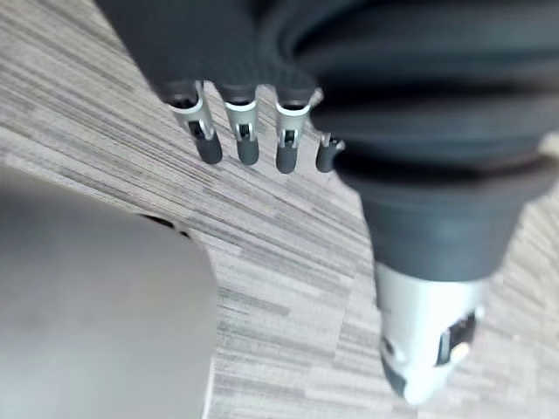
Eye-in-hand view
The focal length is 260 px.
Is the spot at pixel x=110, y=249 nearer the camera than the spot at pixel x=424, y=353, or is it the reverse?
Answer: the spot at pixel x=110, y=249
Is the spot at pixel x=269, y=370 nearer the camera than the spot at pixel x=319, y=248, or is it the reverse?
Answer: the spot at pixel x=269, y=370
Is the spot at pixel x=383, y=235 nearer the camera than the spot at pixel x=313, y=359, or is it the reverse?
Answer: the spot at pixel x=383, y=235
